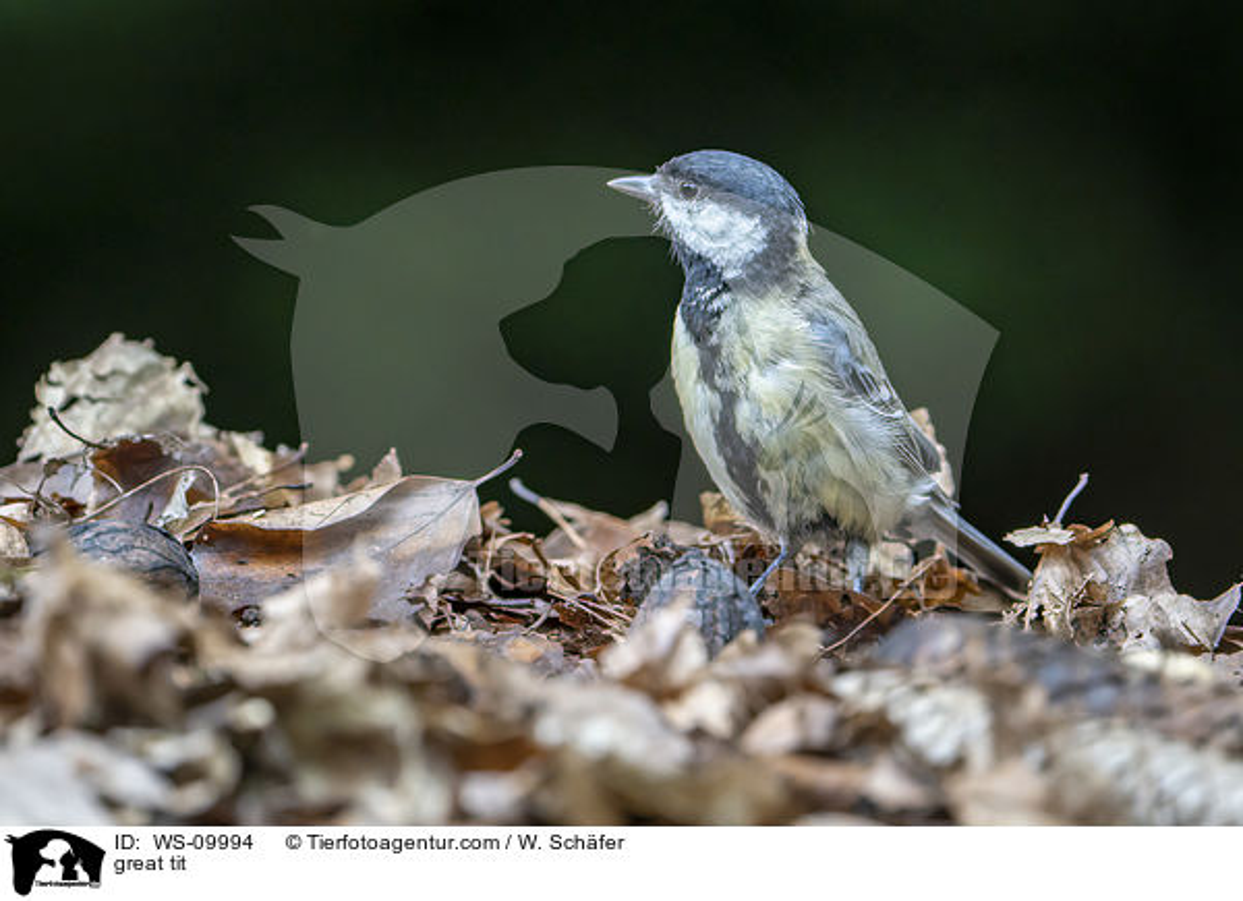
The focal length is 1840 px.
What depth does the camera see the brown fallen leaf at (342, 539) at (inches)? Roughly is fine. Tell me briefly.
Answer:
Roughly 14 inches.
What depth does the camera see the bird at (inches)? Roughly is fine. Tell me briefly.
Answer:
Roughly 16 inches.
Check whether the width of the bird is under 0.9 inches. Reply YES or NO.
Answer:
NO
